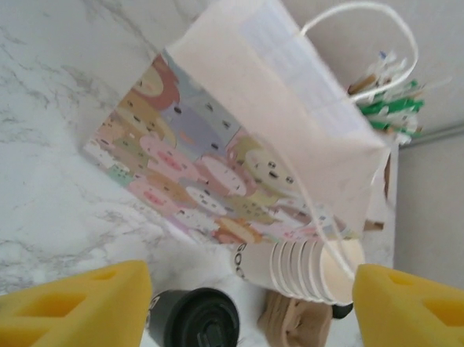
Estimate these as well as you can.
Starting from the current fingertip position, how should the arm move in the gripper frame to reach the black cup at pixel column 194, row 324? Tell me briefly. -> The move is 57 millimetres left, 205 millimetres down and 129 millimetres forward.
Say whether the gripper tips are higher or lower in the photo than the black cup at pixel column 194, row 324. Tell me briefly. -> The gripper tips are higher in the photo.
